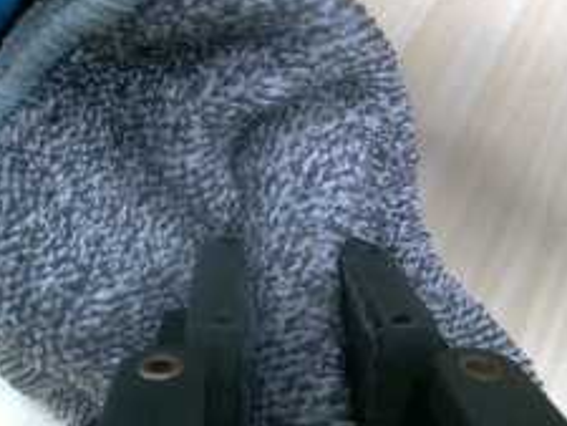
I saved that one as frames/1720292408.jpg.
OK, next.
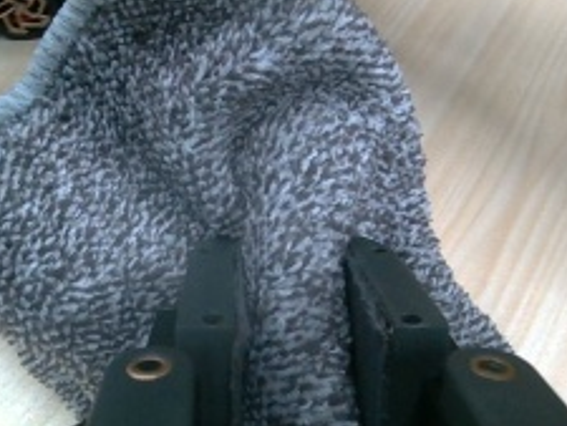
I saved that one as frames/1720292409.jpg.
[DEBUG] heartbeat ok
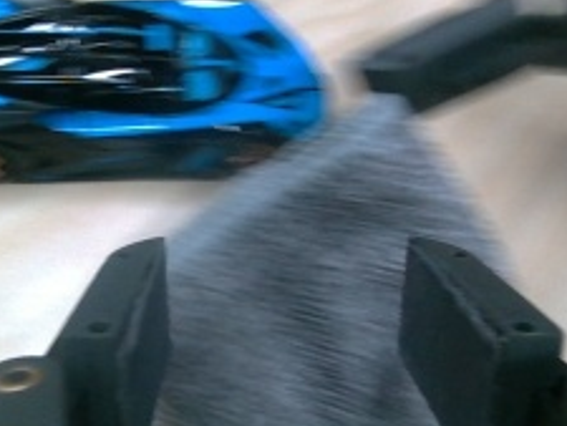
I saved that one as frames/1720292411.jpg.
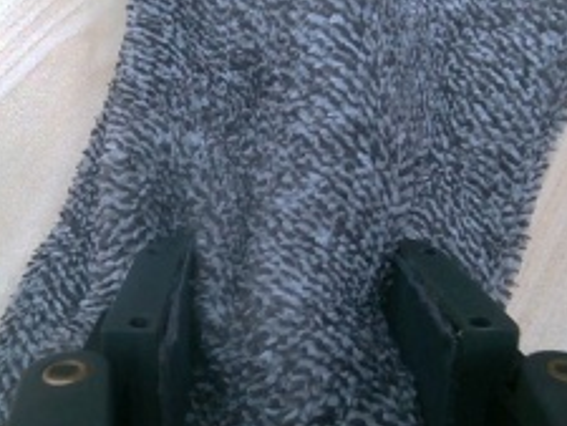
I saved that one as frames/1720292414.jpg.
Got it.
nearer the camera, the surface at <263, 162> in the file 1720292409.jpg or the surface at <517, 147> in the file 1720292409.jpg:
surface at <263, 162> in the file 1720292409.jpg
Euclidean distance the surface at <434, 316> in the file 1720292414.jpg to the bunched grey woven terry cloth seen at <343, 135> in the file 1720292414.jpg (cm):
3.8
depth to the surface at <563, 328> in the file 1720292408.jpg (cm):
15.9
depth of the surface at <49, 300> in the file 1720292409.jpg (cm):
9.0
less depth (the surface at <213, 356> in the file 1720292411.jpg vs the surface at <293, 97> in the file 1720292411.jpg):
surface at <213, 356> in the file 1720292411.jpg
